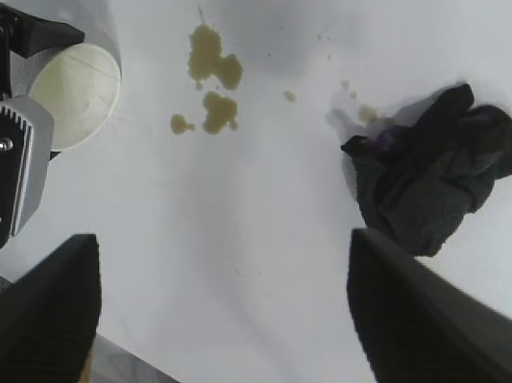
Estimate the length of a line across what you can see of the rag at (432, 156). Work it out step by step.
Physical size ≈ 9.3 cm
Edges: (365, 223), (484, 105)
Size in the image = √((484 − 365)² + (223 − 105)²) = 168 px
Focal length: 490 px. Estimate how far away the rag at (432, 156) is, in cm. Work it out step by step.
Distance = focal length × physical size ÷ size in the image = 490 × 9.3 ÷ 168 = 27.1 cm
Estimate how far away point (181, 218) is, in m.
0.387
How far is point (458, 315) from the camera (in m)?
0.080
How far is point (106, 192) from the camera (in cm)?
41.6
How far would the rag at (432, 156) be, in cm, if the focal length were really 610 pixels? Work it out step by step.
Distance = focal length × physical size ÷ size in the image = 610 × 9.3 ÷ 168 = 33.8 cm
